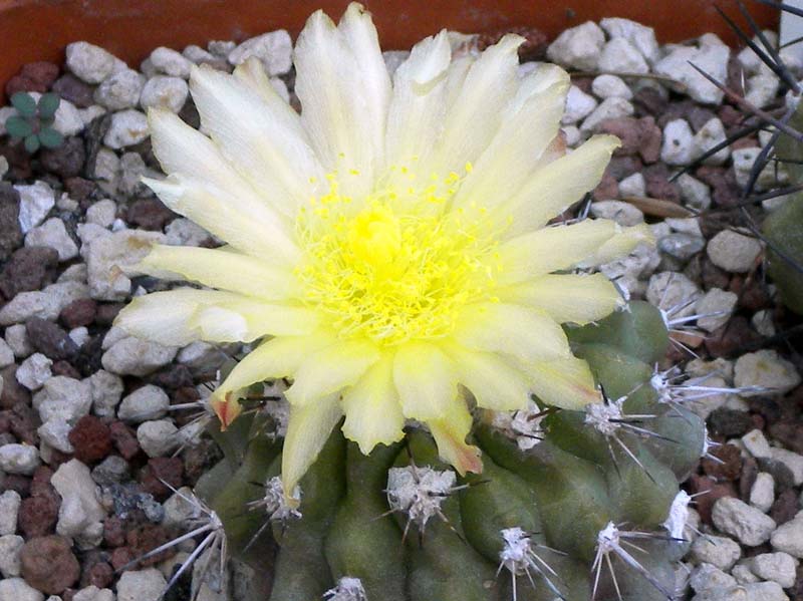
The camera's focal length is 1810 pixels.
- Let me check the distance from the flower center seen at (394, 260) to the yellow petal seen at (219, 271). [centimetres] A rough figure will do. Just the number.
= 2
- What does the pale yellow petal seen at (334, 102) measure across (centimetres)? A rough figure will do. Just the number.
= 1
